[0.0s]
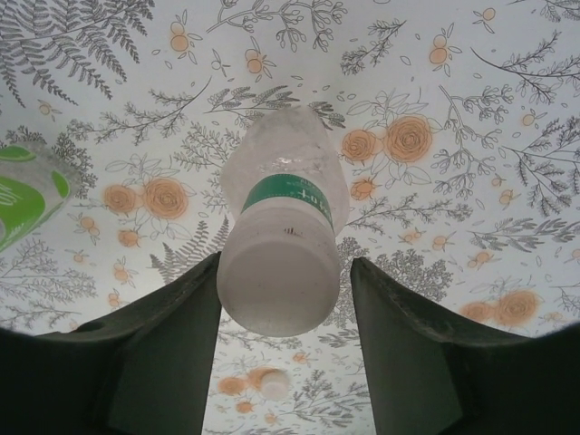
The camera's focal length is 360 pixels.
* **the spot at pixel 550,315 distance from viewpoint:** 371 mm
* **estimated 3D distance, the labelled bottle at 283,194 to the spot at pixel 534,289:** 333 mm
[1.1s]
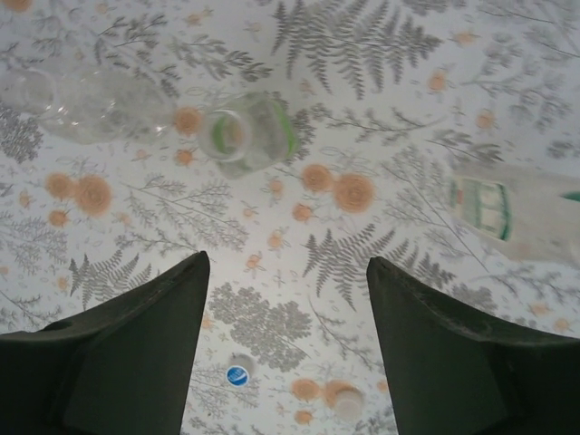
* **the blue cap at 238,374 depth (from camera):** 410 mm
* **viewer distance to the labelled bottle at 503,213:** 242 mm
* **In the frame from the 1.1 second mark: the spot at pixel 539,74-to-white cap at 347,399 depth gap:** 90 mm
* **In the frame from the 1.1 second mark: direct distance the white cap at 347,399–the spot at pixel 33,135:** 469 mm
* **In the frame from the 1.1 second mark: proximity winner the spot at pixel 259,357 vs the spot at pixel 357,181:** The spot at pixel 357,181
